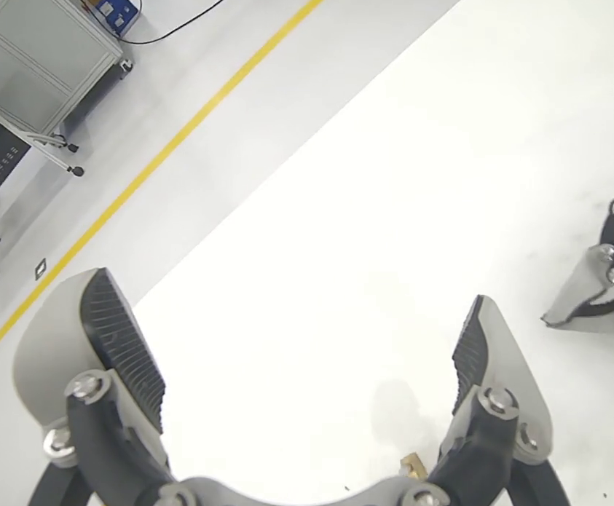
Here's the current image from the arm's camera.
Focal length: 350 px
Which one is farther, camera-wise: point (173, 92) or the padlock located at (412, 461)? Point (173, 92).
